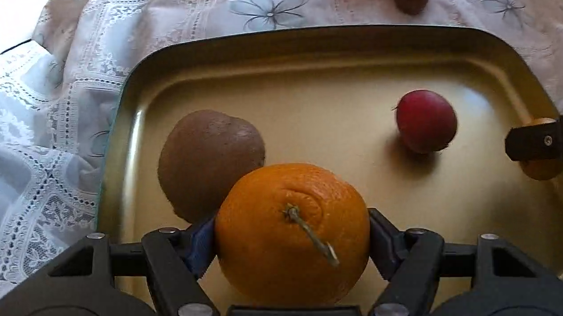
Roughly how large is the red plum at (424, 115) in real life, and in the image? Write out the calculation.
True size ≈ 4.1 cm
Opposite edges: (416, 89), (437, 152)
Size in pixels = √((437 − 416)² + (152 − 89)²) = 66 px
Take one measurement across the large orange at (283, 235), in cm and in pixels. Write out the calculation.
True size ≈ 5.7 cm
Opposite edges: (215, 235), (369, 235)
Size in pixels = 369 − 215 = 154 px
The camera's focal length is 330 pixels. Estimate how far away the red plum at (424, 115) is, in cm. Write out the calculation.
Distance from the camera = focal length × true size ÷ size in pixels = 330 × 4.1 ÷ 66 = 20.5 cm
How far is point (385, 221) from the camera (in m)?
0.120
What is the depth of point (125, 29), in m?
0.300
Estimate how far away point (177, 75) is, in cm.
24.0
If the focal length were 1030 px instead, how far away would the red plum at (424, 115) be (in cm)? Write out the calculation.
Distance from the camera = focal length × true size ÷ size in pixels = 1030 × 4.1 ÷ 66 = 64.0 cm
